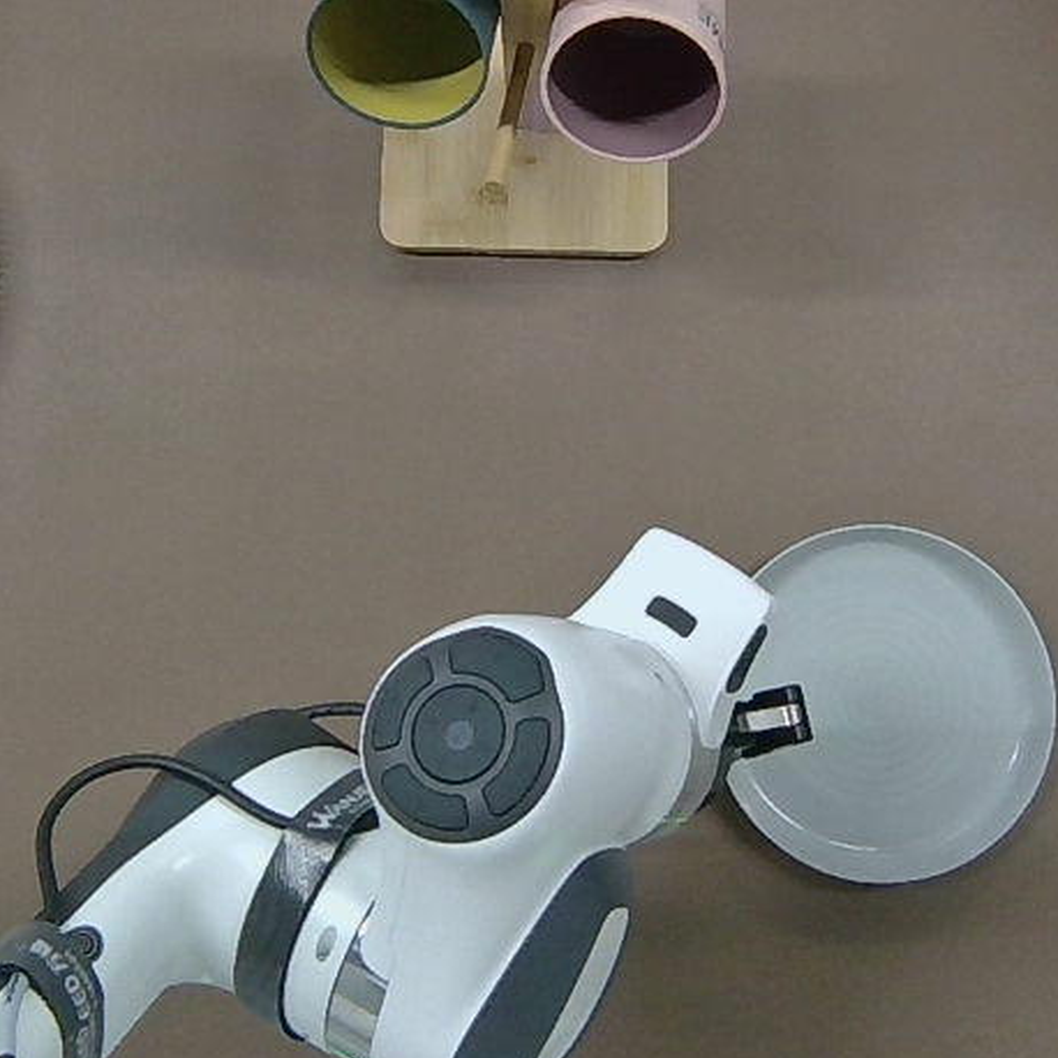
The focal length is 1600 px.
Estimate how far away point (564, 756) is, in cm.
51.7
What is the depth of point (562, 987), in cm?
54.0
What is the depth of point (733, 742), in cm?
70.8
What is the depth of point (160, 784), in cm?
58.6
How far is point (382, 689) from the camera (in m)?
0.531
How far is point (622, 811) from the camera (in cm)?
56.2
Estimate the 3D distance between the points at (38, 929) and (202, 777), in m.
0.079
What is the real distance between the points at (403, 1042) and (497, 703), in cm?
12.3
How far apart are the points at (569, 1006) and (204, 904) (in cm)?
13.3
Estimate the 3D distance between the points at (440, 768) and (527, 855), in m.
0.041
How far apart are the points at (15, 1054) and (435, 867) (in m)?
0.137
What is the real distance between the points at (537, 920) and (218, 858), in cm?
11.8
